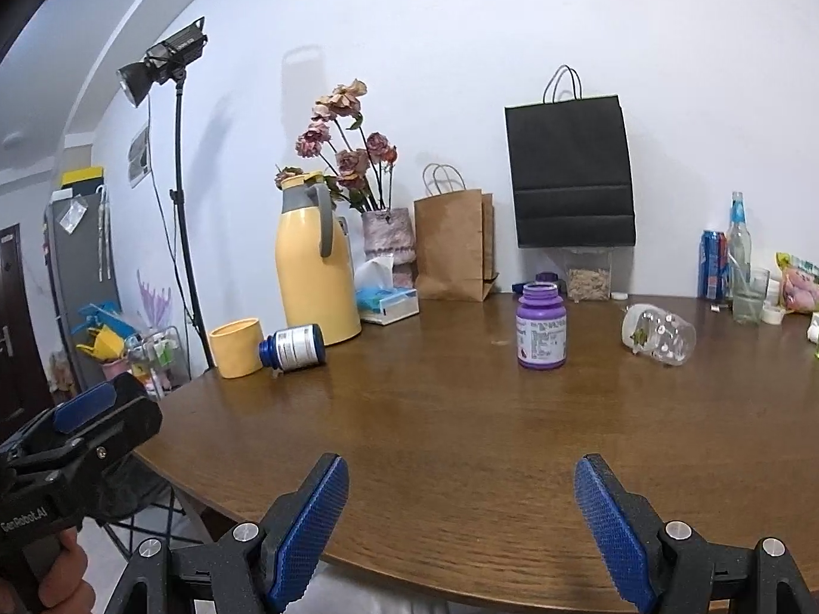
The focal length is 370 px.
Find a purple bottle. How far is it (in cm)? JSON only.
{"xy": [541, 312], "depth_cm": 43.0}
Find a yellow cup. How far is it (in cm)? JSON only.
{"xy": [233, 342], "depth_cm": 50.7}
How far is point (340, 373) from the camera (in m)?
0.50
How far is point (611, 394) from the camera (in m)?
0.38
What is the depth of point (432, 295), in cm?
91.3
